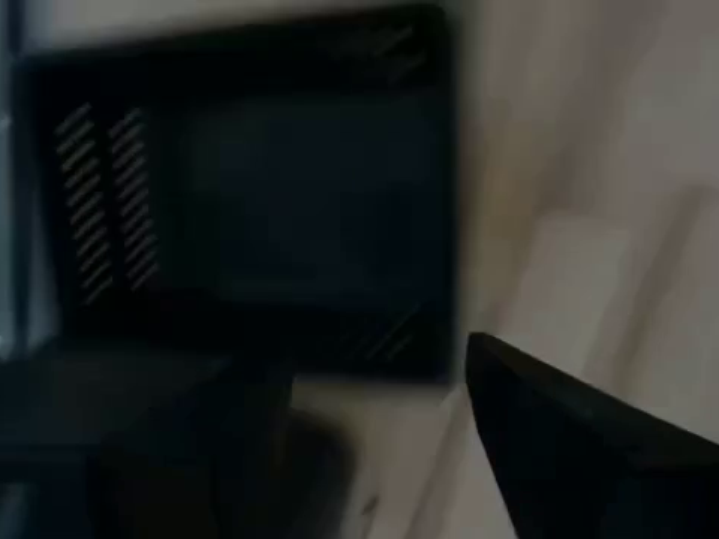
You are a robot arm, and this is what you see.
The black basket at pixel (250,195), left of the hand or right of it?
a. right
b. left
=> b
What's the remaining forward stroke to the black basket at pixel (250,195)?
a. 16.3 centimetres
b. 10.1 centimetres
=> a
